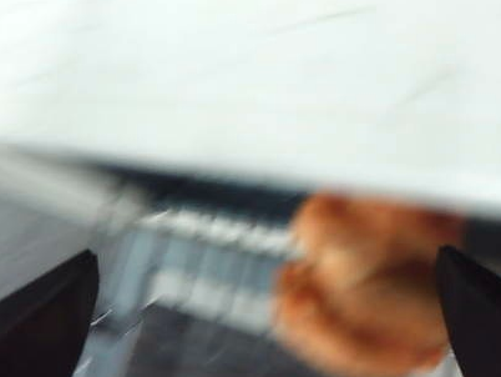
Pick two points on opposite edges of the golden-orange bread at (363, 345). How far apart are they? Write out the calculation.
Real size ≈ 4.4 cm
Edge pixels: (277, 296), (410, 372)
Size in the image = √((410 - 277)² + (372 - 296)²) = 153 px
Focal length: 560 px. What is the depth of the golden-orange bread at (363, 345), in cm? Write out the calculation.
Distance from the camera = focal length × real size / size in the image = 560 × 4.4 / 153 = 16.1 cm
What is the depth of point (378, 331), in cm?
15.6
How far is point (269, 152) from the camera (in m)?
0.094
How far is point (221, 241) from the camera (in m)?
0.300
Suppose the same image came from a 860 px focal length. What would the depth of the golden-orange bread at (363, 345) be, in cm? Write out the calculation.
Distance from the camera = focal length × real size / size in the image = 860 × 4.4 / 153 = 24.7 cm
